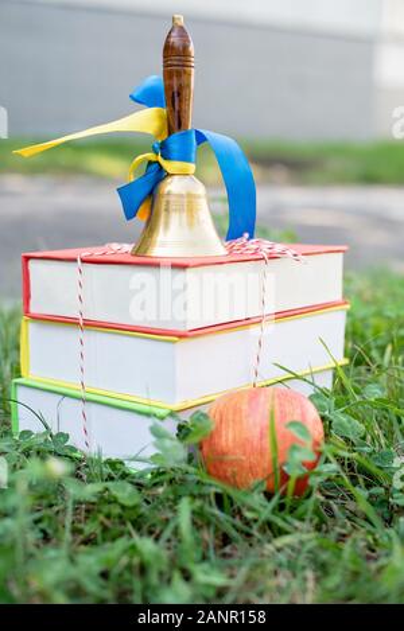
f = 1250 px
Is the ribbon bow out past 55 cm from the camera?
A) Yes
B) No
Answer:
A
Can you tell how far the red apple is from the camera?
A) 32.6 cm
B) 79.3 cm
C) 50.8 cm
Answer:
B
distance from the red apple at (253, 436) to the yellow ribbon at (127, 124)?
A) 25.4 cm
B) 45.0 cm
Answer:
A
